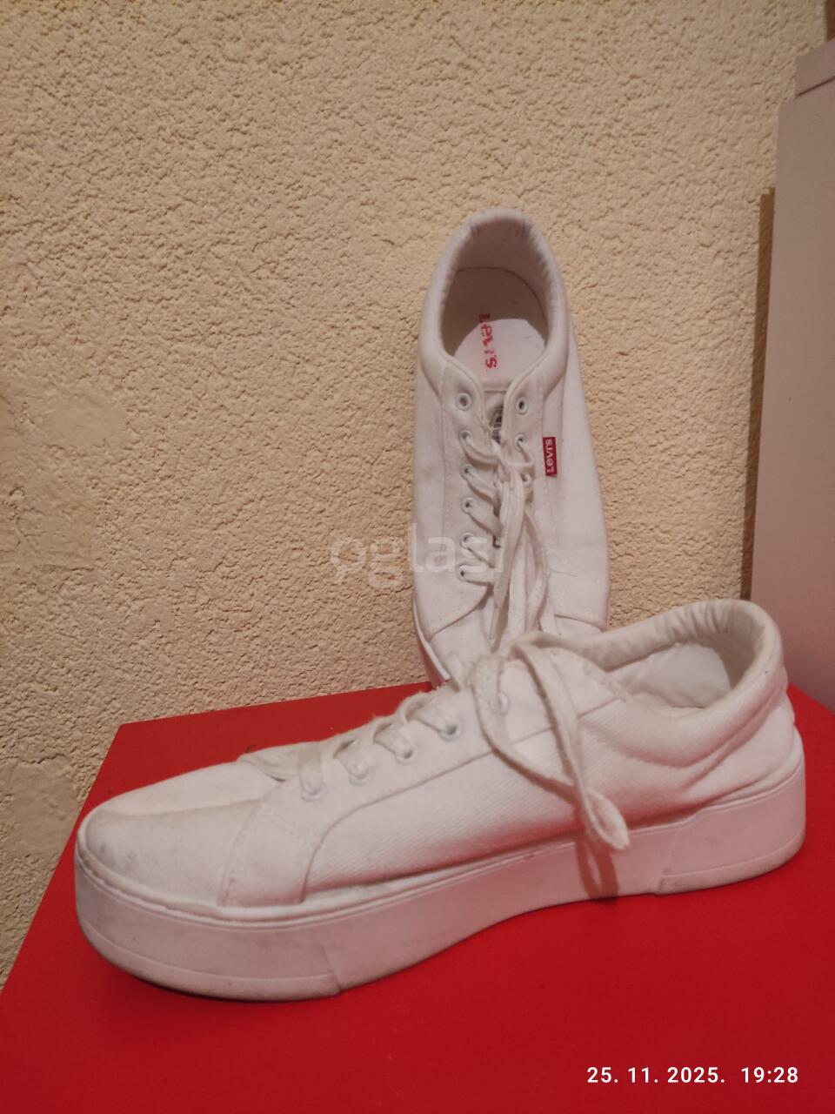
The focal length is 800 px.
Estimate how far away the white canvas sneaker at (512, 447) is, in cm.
44.0
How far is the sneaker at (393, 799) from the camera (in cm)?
31.1
